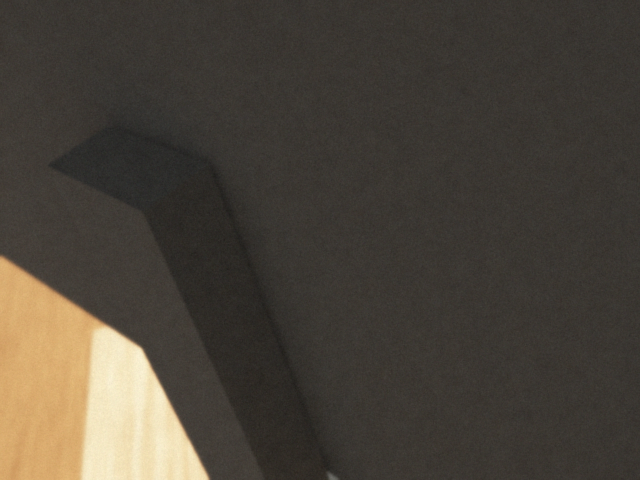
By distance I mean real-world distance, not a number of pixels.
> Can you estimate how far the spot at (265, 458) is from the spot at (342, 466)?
about 3.4 cm
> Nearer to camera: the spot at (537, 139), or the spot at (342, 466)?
the spot at (537, 139)
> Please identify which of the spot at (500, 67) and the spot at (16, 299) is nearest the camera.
the spot at (500, 67)
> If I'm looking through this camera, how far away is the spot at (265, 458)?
about 31.4 cm
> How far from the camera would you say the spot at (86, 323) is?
about 173.6 cm
